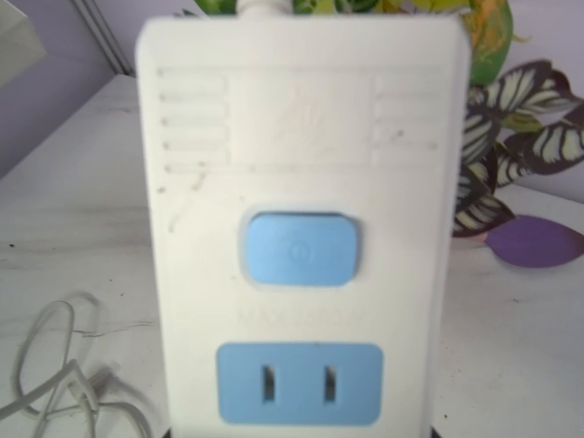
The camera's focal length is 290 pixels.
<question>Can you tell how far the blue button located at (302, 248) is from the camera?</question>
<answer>5.5 cm</answer>
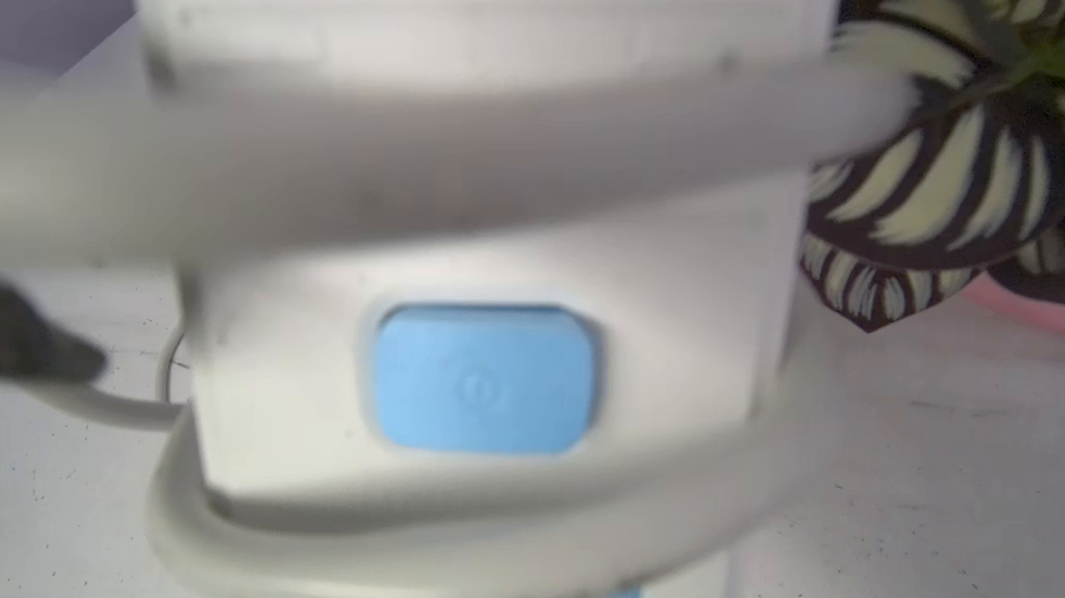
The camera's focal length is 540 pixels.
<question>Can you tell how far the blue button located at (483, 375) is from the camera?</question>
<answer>5.2 cm</answer>
